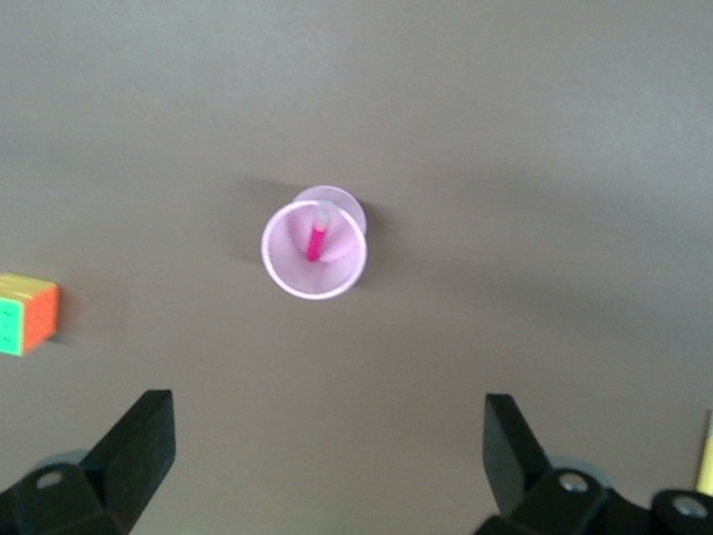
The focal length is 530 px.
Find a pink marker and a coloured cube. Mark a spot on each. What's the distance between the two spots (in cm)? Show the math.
Pink marker: pixel (317, 234), depth ≈ 48.0 cm
Coloured cube: pixel (10, 313), depth ≈ 52.3 cm
Offset across the image ≈ 32.2 cm
Depth offset = 52.3 - 48.0 = 4.3 cm
Straight-line distance = √(offset across the image² + depth offset²) = √(32.2² + 4.3²) = 32.5 cm
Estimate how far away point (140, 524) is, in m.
0.645
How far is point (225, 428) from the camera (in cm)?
61.0
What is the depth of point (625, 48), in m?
0.502
